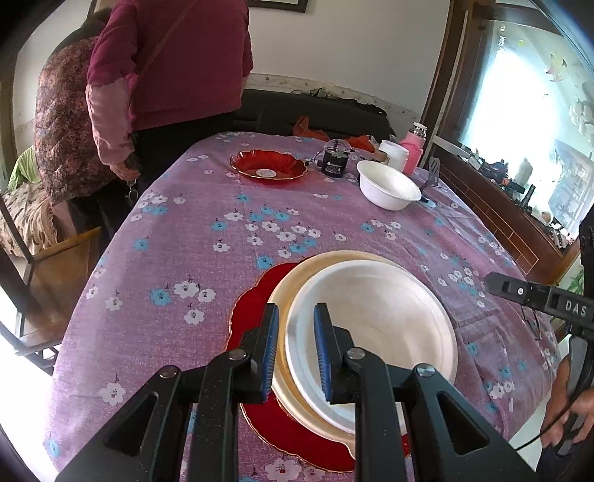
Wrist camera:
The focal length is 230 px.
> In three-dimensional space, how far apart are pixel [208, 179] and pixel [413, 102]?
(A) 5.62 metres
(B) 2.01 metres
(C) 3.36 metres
B
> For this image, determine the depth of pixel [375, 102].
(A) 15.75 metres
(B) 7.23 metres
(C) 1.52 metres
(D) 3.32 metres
C
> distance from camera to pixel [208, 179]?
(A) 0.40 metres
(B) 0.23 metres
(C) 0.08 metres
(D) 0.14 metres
A
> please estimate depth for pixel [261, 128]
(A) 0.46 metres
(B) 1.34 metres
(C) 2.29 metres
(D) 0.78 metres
B
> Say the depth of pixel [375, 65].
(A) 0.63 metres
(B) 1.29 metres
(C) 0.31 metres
B
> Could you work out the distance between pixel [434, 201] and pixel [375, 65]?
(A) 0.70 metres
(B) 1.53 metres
B
